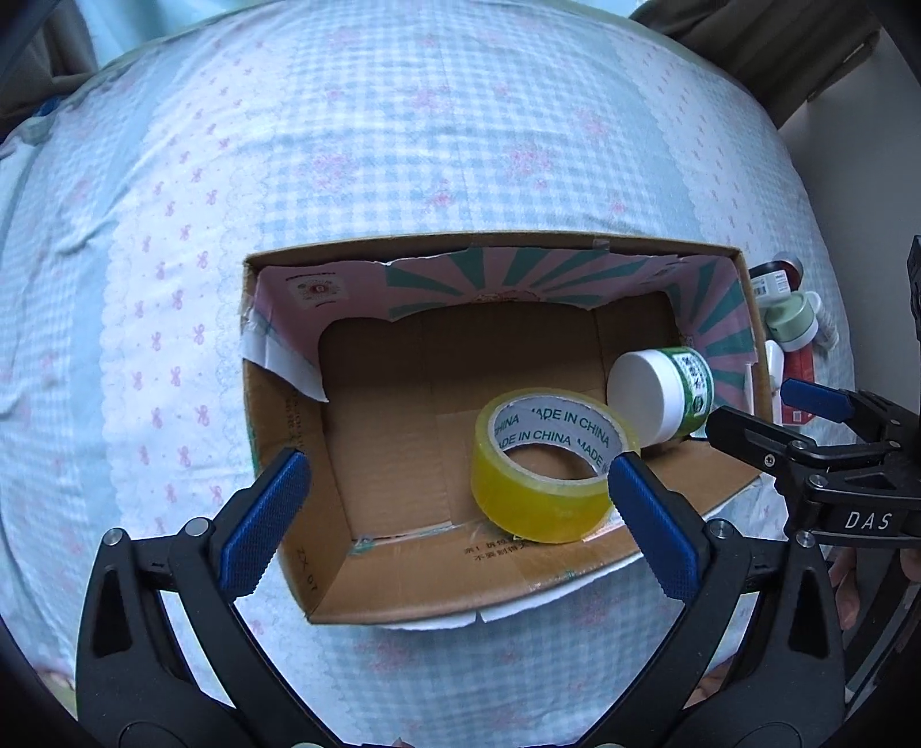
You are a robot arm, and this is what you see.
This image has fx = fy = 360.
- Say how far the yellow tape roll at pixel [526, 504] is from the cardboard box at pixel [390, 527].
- About 0.105 meters.
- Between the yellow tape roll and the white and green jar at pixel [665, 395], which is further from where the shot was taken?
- The white and green jar.
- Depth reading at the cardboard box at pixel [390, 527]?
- About 0.211 meters.
